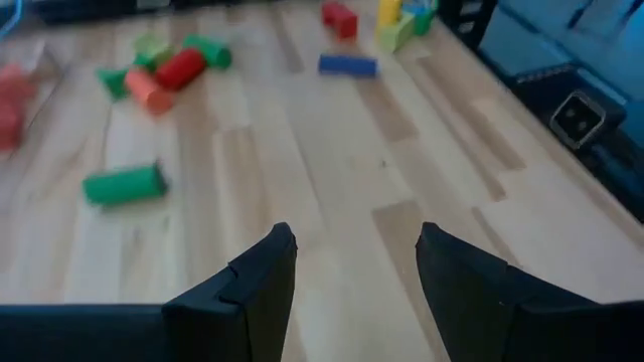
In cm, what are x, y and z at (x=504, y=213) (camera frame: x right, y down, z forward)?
(16.6, 2.7, 29.9)

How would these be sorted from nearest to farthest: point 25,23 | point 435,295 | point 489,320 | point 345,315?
1. point 489,320
2. point 435,295
3. point 345,315
4. point 25,23

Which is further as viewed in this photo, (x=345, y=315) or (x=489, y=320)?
(x=345, y=315)

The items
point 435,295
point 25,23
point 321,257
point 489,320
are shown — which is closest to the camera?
point 489,320

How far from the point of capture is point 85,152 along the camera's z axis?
13.56 inches

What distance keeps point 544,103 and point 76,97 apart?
0.571 m

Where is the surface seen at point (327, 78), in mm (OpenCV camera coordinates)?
(3, -136, 420)

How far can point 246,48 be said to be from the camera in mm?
462

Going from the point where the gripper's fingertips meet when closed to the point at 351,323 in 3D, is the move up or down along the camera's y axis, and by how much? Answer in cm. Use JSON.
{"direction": "down", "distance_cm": 8.5}

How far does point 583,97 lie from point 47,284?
509mm

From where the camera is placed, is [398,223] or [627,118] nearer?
[398,223]

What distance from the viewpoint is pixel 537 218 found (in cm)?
29.6

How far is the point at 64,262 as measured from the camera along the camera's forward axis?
0.887ft

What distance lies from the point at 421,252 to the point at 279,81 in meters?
0.361

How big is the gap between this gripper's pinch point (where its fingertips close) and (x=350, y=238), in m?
0.178

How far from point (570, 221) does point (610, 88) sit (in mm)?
1932

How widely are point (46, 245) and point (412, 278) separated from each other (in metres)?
0.314

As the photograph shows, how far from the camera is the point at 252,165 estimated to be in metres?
0.335

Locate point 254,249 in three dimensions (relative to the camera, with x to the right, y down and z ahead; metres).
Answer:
(-0.018, 0.017, 0.084)

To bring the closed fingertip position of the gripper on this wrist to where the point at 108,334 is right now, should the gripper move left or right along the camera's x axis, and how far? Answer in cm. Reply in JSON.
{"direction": "left", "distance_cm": 3.4}

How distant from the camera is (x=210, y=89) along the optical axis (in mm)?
406

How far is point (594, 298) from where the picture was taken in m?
0.253

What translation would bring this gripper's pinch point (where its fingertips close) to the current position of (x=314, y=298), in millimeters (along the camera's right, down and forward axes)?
(-19, 70, 145)

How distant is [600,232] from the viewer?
0.286 metres

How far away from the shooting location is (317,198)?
1.016 ft

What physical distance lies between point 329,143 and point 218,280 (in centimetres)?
29.3
